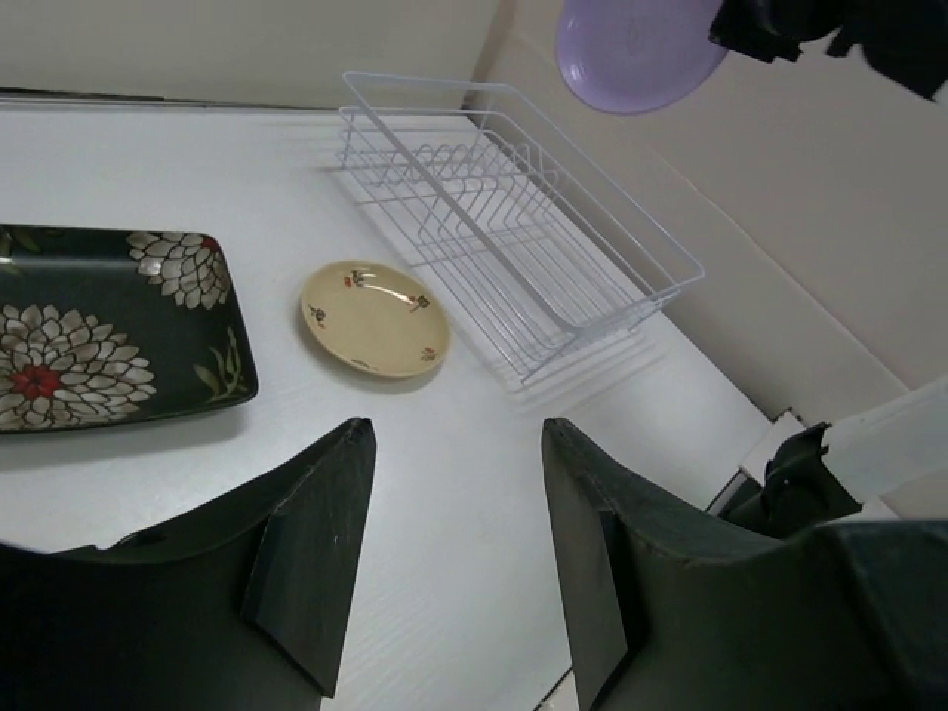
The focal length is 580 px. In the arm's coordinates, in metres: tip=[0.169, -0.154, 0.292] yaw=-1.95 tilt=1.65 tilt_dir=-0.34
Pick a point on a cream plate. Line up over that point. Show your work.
Cream plate: at (374, 317)
Going straight down, the gripper lands at: (264, 701)
Offset right in the picture ≈ 0.023 m
Offset up in the picture ≈ 0.342 m
Picture right, in the arm's axes = (cos(yaw), sin(yaw)) = (cos(-1.95), sin(-1.95)) = (-0.370, -0.929)
Picture up, in the arm's axes = (-sin(yaw), cos(yaw)) = (0.929, -0.370)
Move = offset right × picture right + offset up × picture up = 0.023 × (-0.370, -0.929) + 0.342 × (0.929, -0.370) = (0.309, -0.148) m
Target = tip + move = (0.169, -0.154) + (0.309, -0.148) = (0.478, -0.302) m
Distance to move = √(0.309² + (-0.148)²) = 0.343 m
Lined up to begin with (within 0.02 m)? 0.343 ≥ 0.02, so no
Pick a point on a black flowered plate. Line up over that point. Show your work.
Black flowered plate: at (123, 325)
Going straight down, the gripper lands at: (264, 701)
Offset right in the picture ≈ -0.167 m
Offset up in the picture ≈ 0.239 m
Picture right, in the arm's axes = (cos(yaw), sin(yaw)) = (cos(-1.95), sin(-1.95)) = (-0.370, -0.929)
Picture up, in the arm's axes = (-sin(yaw), cos(yaw)) = (0.929, -0.370)
Move = offset right × picture right + offset up × picture up = -0.167 × (-0.370, -0.929) + 0.239 × (0.929, -0.370) = (0.284, 0.067) m
Target = tip + move = (0.169, -0.154) + (0.284, 0.067) = (0.453, -0.087) m
Distance to move = √(0.284² + 0.067²) = 0.292 m
Lined up to begin with (within 0.02 m)? 0.292 ≥ 0.02, so no
